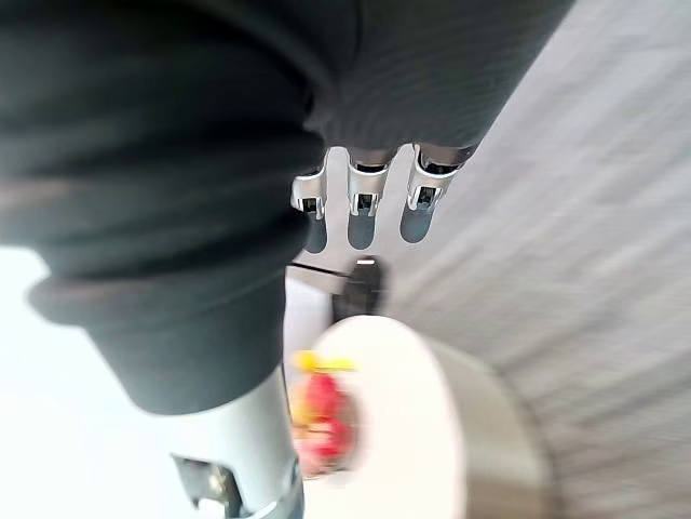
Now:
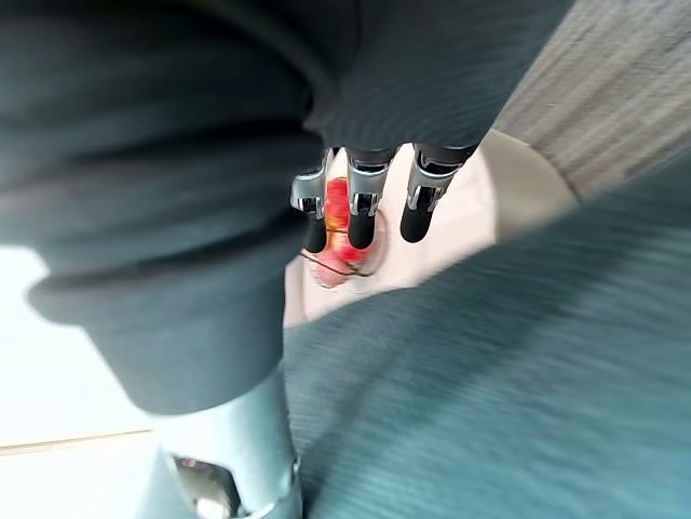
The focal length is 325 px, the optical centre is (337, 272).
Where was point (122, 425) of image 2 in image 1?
out of view
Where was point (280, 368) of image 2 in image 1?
on the gripper
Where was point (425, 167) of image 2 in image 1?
on the gripper
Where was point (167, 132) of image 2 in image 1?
on the gripper
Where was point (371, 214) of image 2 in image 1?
on the gripper
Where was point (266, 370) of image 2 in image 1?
on the gripper
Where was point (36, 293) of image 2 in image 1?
on the gripper
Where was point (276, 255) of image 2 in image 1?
on the gripper
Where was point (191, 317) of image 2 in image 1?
on the gripper
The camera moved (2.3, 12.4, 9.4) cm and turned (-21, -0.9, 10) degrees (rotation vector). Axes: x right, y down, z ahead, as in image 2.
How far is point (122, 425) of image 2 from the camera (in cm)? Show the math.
Match in image 1: out of view, so can't triangulate
Depth: about 70.0 cm
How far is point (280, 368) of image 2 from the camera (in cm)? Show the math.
Match in image 1: it moves with the camera, so can't triangulate
Depth: about 8.0 cm
